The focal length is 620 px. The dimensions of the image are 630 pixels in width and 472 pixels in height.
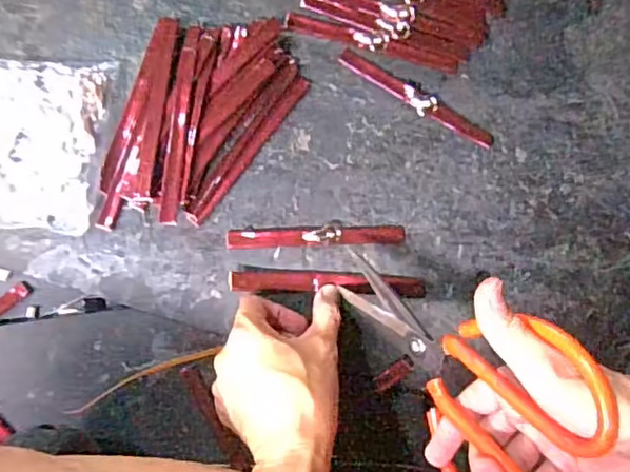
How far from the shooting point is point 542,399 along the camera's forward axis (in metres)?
0.33

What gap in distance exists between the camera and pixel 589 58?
1.686 feet

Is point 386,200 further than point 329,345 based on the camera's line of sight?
Yes

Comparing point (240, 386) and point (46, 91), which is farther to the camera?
point (46, 91)

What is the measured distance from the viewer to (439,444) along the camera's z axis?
0.40 metres

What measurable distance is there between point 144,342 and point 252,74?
0.759ft

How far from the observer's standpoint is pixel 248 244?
485 mm

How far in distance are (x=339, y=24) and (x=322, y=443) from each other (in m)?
0.33

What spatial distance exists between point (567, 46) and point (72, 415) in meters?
0.50

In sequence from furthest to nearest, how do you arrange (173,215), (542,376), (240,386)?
(173,215), (240,386), (542,376)

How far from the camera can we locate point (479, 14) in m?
0.51

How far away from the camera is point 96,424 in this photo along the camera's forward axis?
0.48 metres

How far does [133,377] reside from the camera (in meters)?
0.49

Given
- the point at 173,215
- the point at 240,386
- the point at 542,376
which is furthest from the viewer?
the point at 173,215

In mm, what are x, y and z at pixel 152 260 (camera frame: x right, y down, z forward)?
(-127, 19, 481)

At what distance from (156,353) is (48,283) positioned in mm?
99

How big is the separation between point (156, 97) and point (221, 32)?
73 millimetres

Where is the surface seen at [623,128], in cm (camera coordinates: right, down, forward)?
(25.4, -8.9, 50.6)

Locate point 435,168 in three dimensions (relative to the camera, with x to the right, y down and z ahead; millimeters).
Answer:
(98, -55, 501)

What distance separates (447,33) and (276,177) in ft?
0.61

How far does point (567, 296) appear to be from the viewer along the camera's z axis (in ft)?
1.63

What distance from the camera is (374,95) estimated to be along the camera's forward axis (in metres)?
0.51

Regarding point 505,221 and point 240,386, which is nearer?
point 240,386
